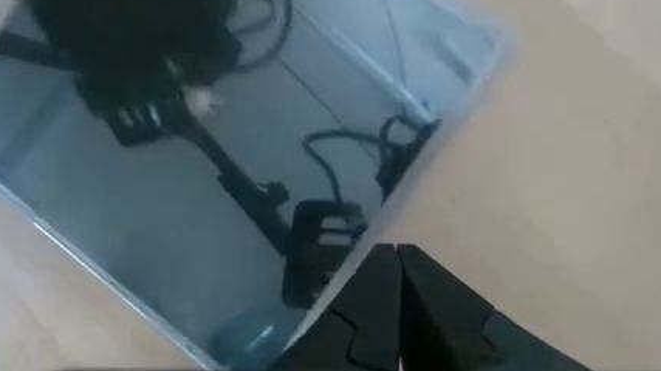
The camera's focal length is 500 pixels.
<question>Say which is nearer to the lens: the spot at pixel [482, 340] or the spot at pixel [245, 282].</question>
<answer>the spot at pixel [482, 340]</answer>
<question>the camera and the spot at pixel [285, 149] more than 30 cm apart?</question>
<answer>nope</answer>
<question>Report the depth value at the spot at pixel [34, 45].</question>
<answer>16.8 cm</answer>
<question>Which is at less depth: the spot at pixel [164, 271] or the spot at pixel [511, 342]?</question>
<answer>the spot at pixel [511, 342]</answer>
